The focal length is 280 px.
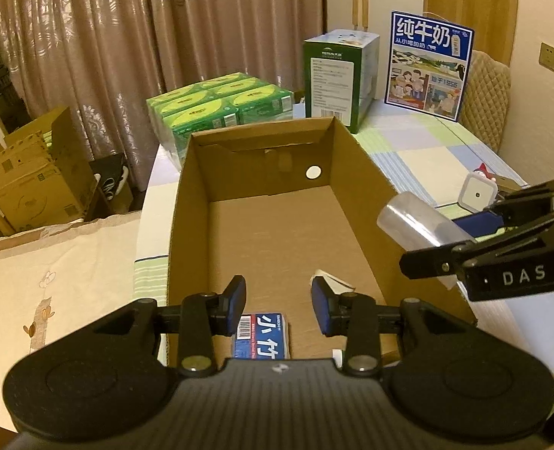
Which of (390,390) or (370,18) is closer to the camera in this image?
(390,390)

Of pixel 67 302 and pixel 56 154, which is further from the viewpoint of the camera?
pixel 56 154

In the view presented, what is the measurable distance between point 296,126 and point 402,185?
0.23 metres

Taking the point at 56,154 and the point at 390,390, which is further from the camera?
the point at 56,154

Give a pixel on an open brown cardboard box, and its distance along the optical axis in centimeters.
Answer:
[364, 169], 32.8 centimeters

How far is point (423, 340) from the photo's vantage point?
0.07 meters

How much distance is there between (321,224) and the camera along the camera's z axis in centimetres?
41.6

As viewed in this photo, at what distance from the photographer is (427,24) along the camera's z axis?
20.13 inches

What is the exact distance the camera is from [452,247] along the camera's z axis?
0.14 meters

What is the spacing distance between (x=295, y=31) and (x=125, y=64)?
0.94 meters

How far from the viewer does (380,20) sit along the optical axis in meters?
0.79

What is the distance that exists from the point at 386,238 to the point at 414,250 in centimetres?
13.8

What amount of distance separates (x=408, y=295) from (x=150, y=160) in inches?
66.71

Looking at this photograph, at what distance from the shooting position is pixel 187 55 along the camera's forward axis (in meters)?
1.22

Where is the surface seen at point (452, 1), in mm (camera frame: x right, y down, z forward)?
(537, -675, 530)

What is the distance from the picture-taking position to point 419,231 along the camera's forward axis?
171 millimetres

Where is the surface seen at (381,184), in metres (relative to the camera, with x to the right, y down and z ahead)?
(0.112, -0.043, 0.290)

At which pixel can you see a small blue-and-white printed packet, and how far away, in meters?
[261,334], 0.268 meters

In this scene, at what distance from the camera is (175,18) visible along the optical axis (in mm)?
1058
